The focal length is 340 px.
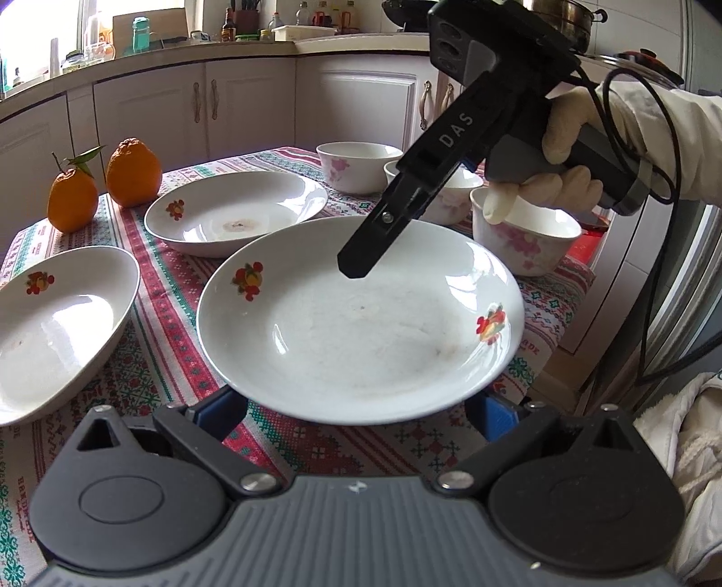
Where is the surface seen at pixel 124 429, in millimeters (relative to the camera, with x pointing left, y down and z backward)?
(64, 35, -71)

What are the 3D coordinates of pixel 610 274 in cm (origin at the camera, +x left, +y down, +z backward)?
(-62.5, -7.2, -65.8)

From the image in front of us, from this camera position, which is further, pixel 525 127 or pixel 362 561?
pixel 525 127

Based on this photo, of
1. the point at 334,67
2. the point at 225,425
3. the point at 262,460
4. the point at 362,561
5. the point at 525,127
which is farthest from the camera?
the point at 334,67

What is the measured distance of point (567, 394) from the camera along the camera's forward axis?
2.825 feet

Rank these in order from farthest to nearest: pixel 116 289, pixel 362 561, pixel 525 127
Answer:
1. pixel 116 289
2. pixel 525 127
3. pixel 362 561

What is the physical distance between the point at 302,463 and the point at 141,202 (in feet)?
1.342

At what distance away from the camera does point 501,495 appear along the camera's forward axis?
5.3 centimetres

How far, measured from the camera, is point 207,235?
0.999 feet

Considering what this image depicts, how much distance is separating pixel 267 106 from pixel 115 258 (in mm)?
1120

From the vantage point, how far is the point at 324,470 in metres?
0.137

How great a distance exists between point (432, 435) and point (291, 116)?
1335 mm

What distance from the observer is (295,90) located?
1115 millimetres

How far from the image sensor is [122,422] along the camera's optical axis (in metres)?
0.074

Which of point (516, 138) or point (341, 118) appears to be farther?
point (341, 118)

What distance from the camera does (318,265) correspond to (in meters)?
0.231

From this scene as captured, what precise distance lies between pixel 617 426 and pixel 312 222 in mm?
219

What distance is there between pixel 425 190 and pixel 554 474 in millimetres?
117

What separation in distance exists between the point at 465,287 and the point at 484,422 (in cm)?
9.8

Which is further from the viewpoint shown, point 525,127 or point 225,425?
point 525,127

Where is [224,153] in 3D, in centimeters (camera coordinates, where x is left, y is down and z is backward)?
(47.9, -54.1, -106.4)

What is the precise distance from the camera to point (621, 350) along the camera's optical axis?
0.629 meters

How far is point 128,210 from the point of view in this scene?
36.0cm
